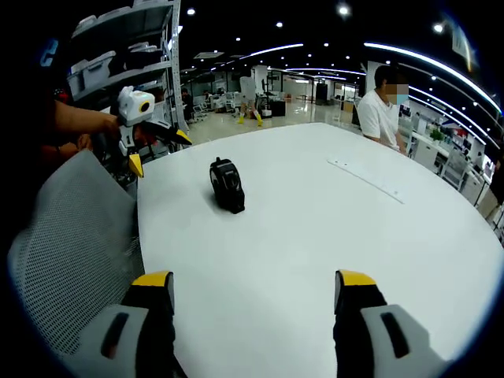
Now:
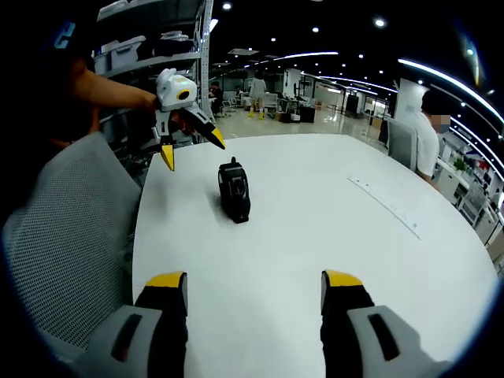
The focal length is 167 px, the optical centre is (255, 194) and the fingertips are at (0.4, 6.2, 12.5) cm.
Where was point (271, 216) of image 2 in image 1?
[264, 204]
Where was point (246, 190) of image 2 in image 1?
[239, 182]
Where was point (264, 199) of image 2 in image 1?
[255, 190]
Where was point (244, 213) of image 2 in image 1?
[240, 203]
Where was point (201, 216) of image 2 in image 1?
[198, 212]
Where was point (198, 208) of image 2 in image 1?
[193, 205]
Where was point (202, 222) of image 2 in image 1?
[202, 217]
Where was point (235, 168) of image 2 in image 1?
[225, 164]
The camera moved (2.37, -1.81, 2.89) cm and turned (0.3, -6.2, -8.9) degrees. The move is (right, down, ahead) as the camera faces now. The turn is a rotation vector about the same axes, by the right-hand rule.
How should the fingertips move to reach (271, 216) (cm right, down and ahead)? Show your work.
Match in image 1: (264, 204)
Lens distortion: small
Without the rotation = (264, 204) rotated by (-0.3, 6.2, 8.9) degrees = (280, 208)
Shift in x = 280 - 271 = 9 px, too small to triangulate
Estimated depth ≈ 31.8 cm
Right of the camera = (x - centre x) * depth / focal length = (271 - 255) * 31.8 / 167 = 3.0 cm
Down from the camera = (y - centre y) * depth / focal length = (216 - 194) * 31.8 / 167 = 4.2 cm
From the fingertips = (right, down, depth) - fingertips = (3.0, 4.2, 31.8) - (0.4, 6.2, 12.5) = (2.6, -2.0, 19.3) cm
Is that point where the fingertips would close? no
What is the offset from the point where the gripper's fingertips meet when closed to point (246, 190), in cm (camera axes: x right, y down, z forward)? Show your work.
Match in image 1: (239, 182)
Lens distortion: small
Without the rotation = (239, 182) rotated by (-0.3, 6.2, 8.9) degrees = (259, 182)
Shift in x = 259 - 246 = 13 px
Pixels from centre = 259 - 255 = 4 px
Depth = (focal length * move right - pixels from centre * move ahead) / shift = (167 * 2.37 - 4 * 2.89) / 13 = (395.79 - 11.56) / 13 = 384.23 / 13 = 29.6 cm
Right of the camera = (x - centre x) * depth / focal length = (246 - 255) * 29.6 / 167 = -1.6 cm
Down from the camera = (y - centre y) * depth / focal length = (190 - 194) * 29.6 / 167 = -0.7 cm
From the fingertips = (right, down, depth) - fingertips = (-1.6, -0.7, 29.6) - (0.4, 6.2, 12.5) = (-2.0, -6.9, 17.1) cm
Is that point where the fingertips would close? no
